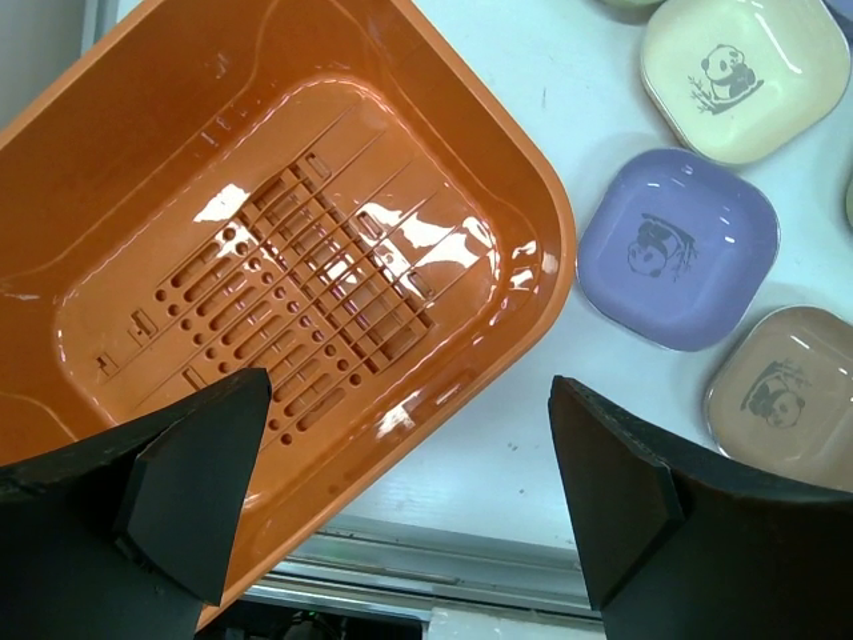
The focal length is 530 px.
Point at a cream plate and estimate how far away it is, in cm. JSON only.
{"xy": [741, 74], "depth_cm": 43.1}
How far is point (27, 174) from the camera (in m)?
0.303
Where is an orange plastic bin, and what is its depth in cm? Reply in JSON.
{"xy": [285, 187], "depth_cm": 42.2}
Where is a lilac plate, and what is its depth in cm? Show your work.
Pixel: (680, 243)
Endpoints: (634, 329), (722, 168)
Span in the image = sqrt((722 - 634)^2 + (329 - 168)^2) = 183 px
Actual span ≈ 14.3 cm
Distance from the camera = focal length * actual span / span in the image = 530 * 14.3 / 183 = 41.4 cm
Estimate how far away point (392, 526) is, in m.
0.454
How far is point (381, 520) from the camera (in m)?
0.454
